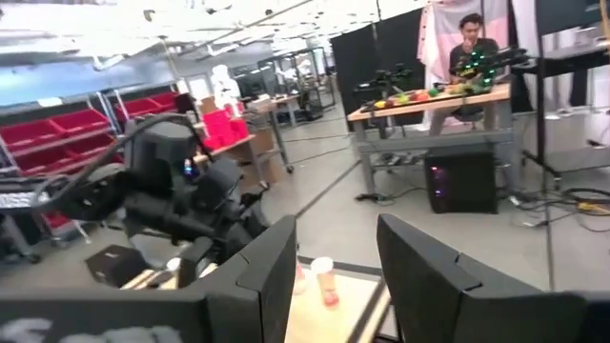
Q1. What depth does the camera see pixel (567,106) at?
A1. 11.4 feet.

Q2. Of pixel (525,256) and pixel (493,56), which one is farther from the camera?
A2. Pixel (493,56).

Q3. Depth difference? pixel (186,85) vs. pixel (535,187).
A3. 9.4 feet.

